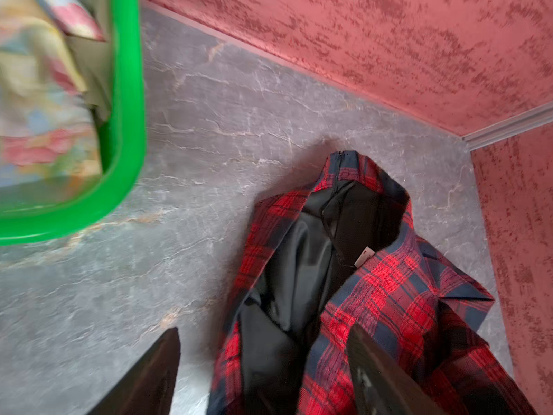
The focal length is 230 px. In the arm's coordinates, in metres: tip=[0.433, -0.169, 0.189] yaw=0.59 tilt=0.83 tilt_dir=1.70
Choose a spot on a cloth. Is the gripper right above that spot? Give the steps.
Cloth: pixel (301, 294)
Spot straight below the gripper: (188, 298)
Gap right in the picture ≈ 0.120 m
Gap up in the picture ≈ 0.000 m
Picture right, in the arm's axes = (cos(yaw), sin(yaw)) = (cos(0.59), sin(0.59)) = (0.831, 0.556)
Picture up, in the arm's axes = (-sin(yaw), cos(yaw)) = (-0.556, 0.831)
Move = gap right × picture right + gap up × picture up = 0.120 × (0.831, 0.556) + 0.000 × (-0.556, 0.831) = (0.100, 0.067) m
Goal = tip + move = (0.433, -0.169) + (0.100, 0.067) = (0.533, -0.102) m
Distance to move = √(0.100² + 0.067²) = 0.120 m
Lined up (within 0.02 m)? 0.120 ≥ 0.02, so no
